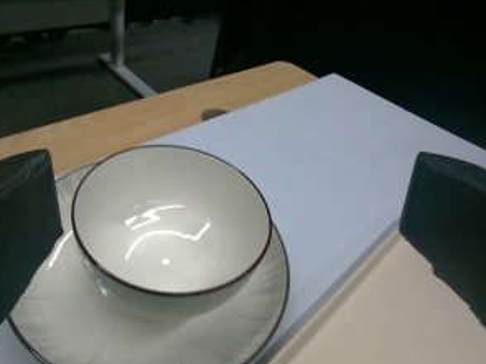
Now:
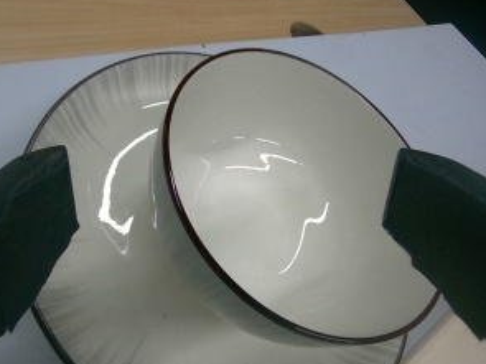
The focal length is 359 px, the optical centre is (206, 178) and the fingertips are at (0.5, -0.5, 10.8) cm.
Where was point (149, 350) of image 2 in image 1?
[105, 355]
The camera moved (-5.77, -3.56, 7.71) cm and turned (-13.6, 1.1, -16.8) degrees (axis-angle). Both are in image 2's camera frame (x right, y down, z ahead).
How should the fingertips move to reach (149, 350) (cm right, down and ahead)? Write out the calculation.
Same point in image 1: (105, 355)
Lens distortion: small
Without the rotation = (105, 355) rotated by (13.6, -1.1, 16.8) degrees = (73, 226)
Shift in y = 226 - 350 = -124 px
Pixels from centre = 226 - 178 = 48 px
Depth = (focal length · move down - pixels from centre · move ahead) / shift = (359 · (-3.56) - 48 · 7.71) / (-124) = (-1278.04 - 370.08) / (-124) = -1648.12 / (-124) = 13.3 cm
Right of the camera = (x - centre x) · depth / focal length = (149 - 206) · 13.3 / 359 = -2.1 cm
Down from the camera = (y - centre y) · depth / focal length = (350 - 178) · 13.3 / 359 = 6.4 cm
From the fingertips = (right, down, depth) - fingertips = (-2.1, 6.4, 13.3) - (0.5, -0.5, 10.8) = (-2.6, 6.9, 2.5) cm
Between the fingers? no
